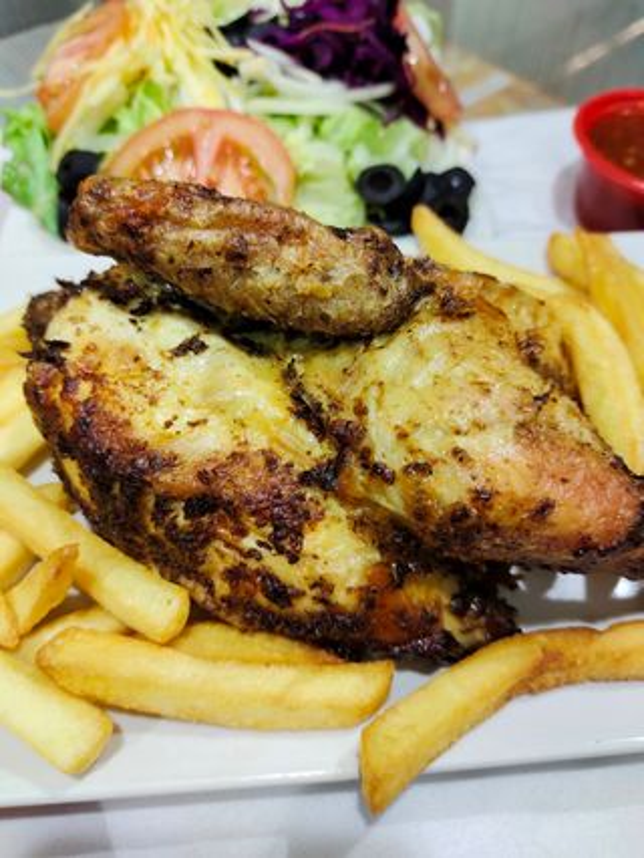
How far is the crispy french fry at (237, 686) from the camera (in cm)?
14.2
